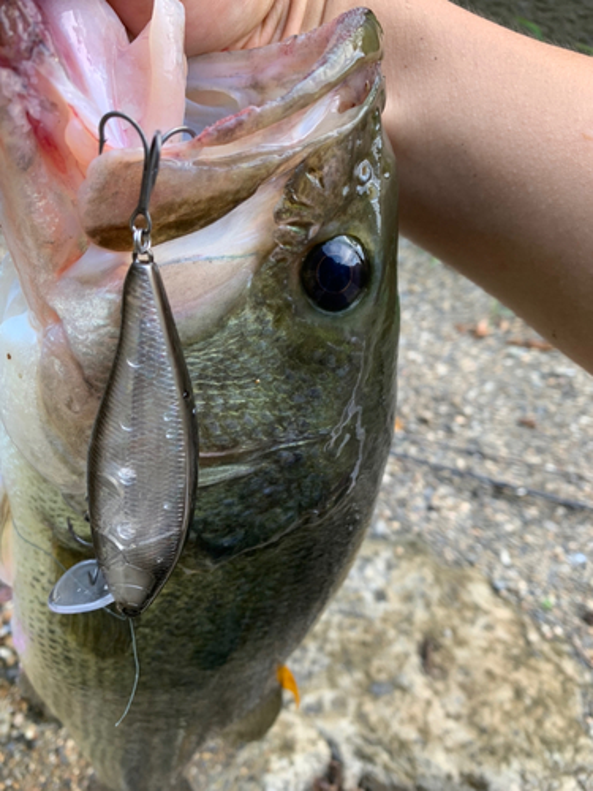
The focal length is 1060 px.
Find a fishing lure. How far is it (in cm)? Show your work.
Position in the image: (139, 439)
Endpoints: (125, 614), (158, 135)
Apparent size = √((158 − 125)² + (614 − 135)²) = 480 px
Real size ≈ 9.3 cm
Depth = focal length × real size ÷ apparent size = 1060 × 9.3 ÷ 480 = 20.5 cm
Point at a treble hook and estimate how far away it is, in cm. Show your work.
Position in the image: (146, 174)
Endpoints: (128, 116), (144, 252)
Apparent size = √((144 − 128)² + (252 − 116)²) = 137 px
Real size ≈ 2.6 cm
Depth = focal length × real size ÷ apparent size = 1060 × 2.6 ÷ 137 = 20.1 cm
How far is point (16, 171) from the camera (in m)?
0.23
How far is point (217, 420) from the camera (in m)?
0.26
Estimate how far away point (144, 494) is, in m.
0.21
